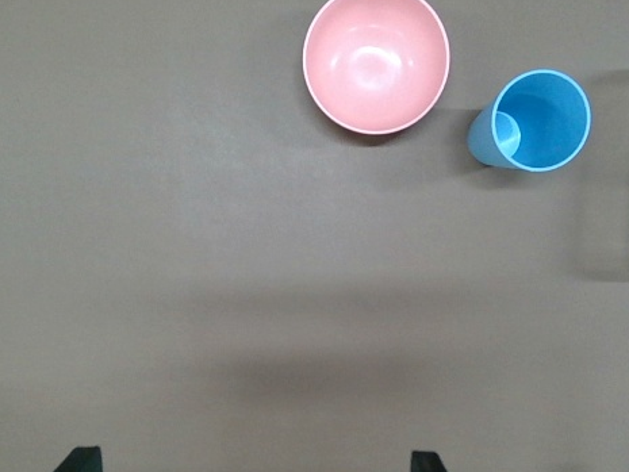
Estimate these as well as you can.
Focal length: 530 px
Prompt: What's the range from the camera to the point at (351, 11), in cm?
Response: roughly 51.0 centimeters

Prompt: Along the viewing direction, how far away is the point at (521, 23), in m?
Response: roughly 0.551 meters

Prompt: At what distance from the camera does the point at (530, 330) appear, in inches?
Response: roughly 22.2 inches

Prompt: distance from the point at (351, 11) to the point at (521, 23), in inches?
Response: roughly 7.1 inches

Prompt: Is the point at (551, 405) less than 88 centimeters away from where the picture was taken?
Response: yes

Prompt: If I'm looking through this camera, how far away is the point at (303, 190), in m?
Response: roughly 0.550 meters

